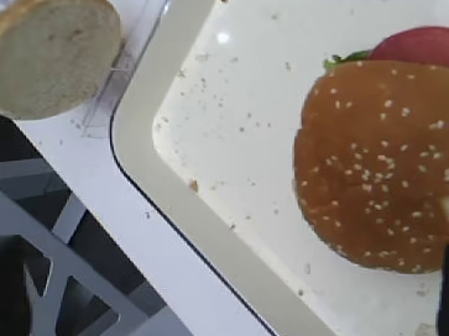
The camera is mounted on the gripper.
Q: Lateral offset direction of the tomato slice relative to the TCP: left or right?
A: right
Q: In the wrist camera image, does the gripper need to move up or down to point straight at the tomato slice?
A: up
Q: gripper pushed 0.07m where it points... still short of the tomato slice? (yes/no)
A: Yes
